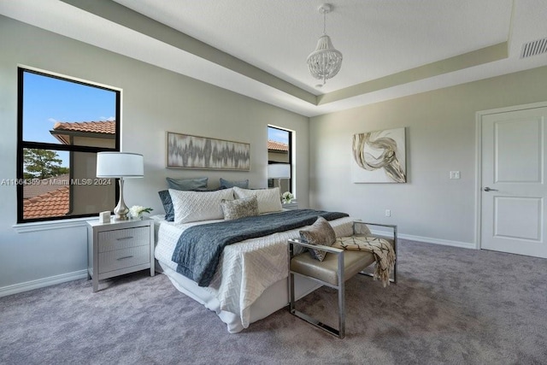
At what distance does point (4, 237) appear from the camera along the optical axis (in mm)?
2217

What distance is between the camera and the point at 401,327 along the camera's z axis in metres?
1.74

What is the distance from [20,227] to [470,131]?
560 cm

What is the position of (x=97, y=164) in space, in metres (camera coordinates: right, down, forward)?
(-1.84, -0.19, 2.56)

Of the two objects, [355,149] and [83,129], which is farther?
[355,149]

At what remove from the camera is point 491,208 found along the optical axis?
3.54 m

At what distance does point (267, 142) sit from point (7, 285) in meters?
3.71

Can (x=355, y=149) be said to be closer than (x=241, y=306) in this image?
No

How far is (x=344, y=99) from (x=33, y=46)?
4.08 m

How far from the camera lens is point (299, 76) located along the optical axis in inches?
152

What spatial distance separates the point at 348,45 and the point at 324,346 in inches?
123

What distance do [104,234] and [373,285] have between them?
2656 millimetres

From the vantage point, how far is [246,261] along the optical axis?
1.68 meters

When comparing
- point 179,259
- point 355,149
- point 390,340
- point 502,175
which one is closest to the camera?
point 390,340

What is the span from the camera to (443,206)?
3.91 m

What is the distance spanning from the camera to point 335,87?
14.1 ft

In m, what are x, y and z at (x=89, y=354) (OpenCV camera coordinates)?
(-1.12, 1.05, 1.49)

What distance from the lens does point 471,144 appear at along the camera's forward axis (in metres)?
3.66

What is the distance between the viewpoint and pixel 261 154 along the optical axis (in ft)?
14.6

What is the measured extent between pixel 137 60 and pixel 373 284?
145 inches

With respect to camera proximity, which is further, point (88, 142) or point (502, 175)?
point (502, 175)

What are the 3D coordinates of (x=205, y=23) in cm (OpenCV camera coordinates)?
(-72, -168, 259)

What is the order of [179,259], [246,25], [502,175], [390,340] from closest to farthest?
[390,340] < [179,259] < [246,25] < [502,175]
